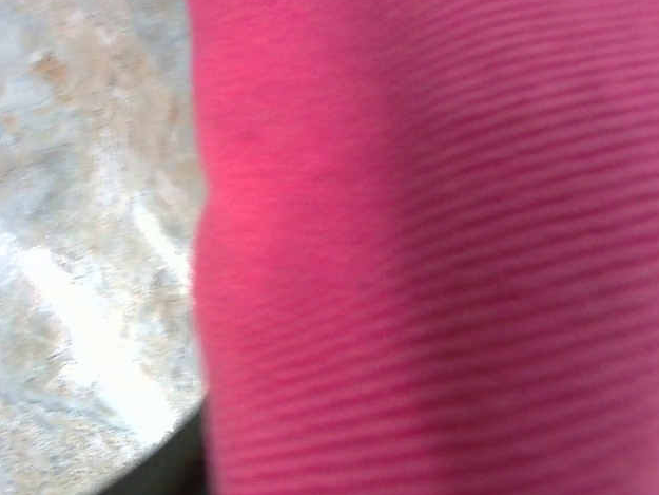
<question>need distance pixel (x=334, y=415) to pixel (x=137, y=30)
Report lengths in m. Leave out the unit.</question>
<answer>0.114</answer>
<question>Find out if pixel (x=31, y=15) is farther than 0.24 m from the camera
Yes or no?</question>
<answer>No</answer>
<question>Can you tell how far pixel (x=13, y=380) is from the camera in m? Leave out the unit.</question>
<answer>0.116</answer>
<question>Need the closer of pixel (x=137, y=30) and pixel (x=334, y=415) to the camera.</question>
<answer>pixel (x=334, y=415)</answer>
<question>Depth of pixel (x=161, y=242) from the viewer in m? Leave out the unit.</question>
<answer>0.116</answer>
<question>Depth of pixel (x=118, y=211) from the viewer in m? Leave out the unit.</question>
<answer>0.115</answer>
